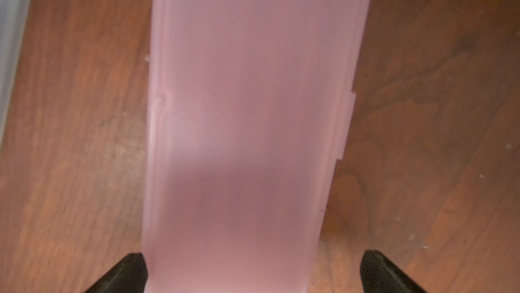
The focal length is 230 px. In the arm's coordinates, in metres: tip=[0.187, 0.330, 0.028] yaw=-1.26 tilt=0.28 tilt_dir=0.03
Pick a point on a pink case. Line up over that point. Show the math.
Pink case: pixel (260, 4)
Spot straight below the gripper: (257, 239)
Offset right in the picture ≈ 0.001 m
Offset up in the picture ≈ 0.101 m
Picture right, in the arm's axes = (cos(yaw), sin(yaw)) = (cos(-1.26), sin(-1.26)) = (0.306, -0.952)
Picture up, in the arm's axes = (-sin(yaw), cos(yaw)) = (0.952, 0.306)
Move = offset right × picture right + offset up × picture up = 0.001 × (0.306, -0.952) + 0.101 × (0.952, 0.306) = (0.096, 0.030) m
Target = tip + move = (0.187, 0.330) + (0.096, 0.030) = (0.283, 0.360) m
Distance to move = √(0.096² + 0.030²) = 0.101 m
Lined up before moving (within 0.02 m)? 0.101 ≥ 0.02, so no
